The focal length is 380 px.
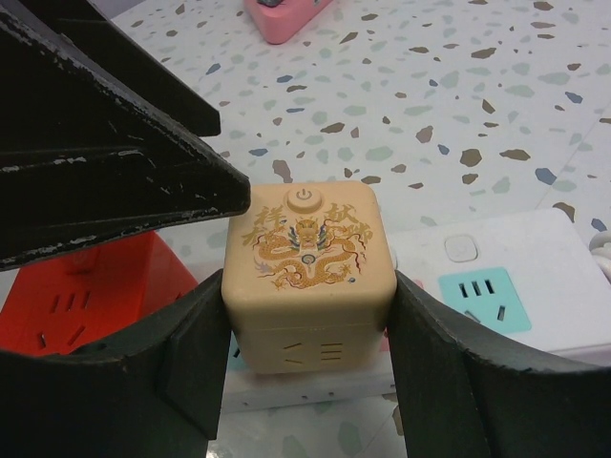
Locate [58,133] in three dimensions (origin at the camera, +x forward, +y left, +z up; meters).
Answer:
(0.092, 0.063, 0.025)

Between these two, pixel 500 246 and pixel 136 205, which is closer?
pixel 136 205

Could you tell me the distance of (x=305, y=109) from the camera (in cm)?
33.4

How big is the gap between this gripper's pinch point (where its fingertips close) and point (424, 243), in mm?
81

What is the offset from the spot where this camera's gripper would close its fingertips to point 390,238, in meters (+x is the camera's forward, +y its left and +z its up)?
(0.057, -0.044, 0.016)

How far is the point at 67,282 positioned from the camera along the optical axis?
5.67 inches

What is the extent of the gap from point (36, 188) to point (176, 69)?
1.215 feet

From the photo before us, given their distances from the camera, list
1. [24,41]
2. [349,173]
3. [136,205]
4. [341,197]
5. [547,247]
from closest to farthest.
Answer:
[24,41], [136,205], [341,197], [547,247], [349,173]

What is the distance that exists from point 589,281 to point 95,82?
8.22 inches

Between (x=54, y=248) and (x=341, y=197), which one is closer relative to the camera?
(x=54, y=248)

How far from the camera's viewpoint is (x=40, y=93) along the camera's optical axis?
0.086m

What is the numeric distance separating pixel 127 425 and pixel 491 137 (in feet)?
0.954

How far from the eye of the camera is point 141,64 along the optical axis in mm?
173

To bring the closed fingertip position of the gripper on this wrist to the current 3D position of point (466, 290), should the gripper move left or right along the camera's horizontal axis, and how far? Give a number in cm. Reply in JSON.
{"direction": "right", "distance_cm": 7.5}

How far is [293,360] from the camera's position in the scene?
140 mm

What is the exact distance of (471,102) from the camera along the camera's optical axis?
1.001 feet

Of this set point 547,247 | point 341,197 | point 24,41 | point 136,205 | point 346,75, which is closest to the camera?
point 24,41

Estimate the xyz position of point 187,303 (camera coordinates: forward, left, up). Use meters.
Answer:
(0.105, 0.035, -0.019)

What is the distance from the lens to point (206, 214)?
0.118 meters

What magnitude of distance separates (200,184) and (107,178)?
2.5 cm

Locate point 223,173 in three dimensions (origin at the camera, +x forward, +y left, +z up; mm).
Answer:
(115, 27, 19)

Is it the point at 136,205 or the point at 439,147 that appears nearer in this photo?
the point at 136,205

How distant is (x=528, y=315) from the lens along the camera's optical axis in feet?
0.555

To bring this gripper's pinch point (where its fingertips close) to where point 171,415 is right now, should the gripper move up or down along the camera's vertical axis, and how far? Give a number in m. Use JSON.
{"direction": "down", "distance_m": 0.022}

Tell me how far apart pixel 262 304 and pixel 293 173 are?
0.189 metres

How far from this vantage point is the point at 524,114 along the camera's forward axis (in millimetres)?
288

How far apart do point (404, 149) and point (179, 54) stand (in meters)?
0.303
